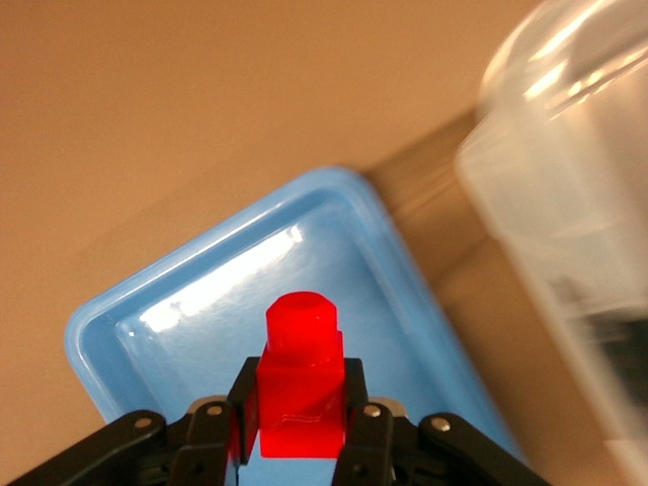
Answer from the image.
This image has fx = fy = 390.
Is it more than 17 inches from the camera to the surface at (x=426, y=191)? Answer yes or no.
no
Is it more than 4.7 inches from the camera to the surface at (x=580, y=69)? Answer yes or no.
yes
Is it more than 2 inches from the camera to the red block at (x=301, y=390)? Answer yes or no.
yes
Is it more than 8.7 inches from the camera to the blue tray at (x=182, y=305)? Answer yes or no.
yes
Is it more than 7 inches from the camera to the surface at (x=123, y=282)? Answer yes or no.
yes
Is it more than 5.7 inches from the camera to the surface at (x=539, y=460)? Answer yes or no.
yes
